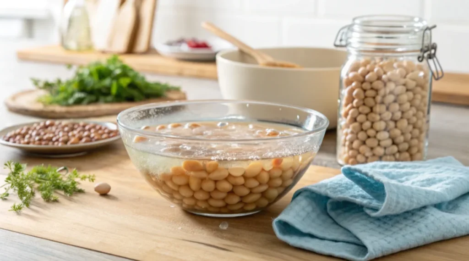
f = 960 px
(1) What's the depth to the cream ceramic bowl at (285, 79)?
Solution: The picture puts the cream ceramic bowl at (285, 79) at a depth of 1.3 m.
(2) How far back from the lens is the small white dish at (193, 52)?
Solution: From the lens, the small white dish at (193, 52) is about 1.9 m away.
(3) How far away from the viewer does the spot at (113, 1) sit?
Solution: The camera sees the spot at (113, 1) at a depth of 2.1 m.
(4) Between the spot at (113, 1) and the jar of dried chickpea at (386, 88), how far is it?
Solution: The jar of dried chickpea at (386, 88) and the spot at (113, 1) are 1.0 m apart.
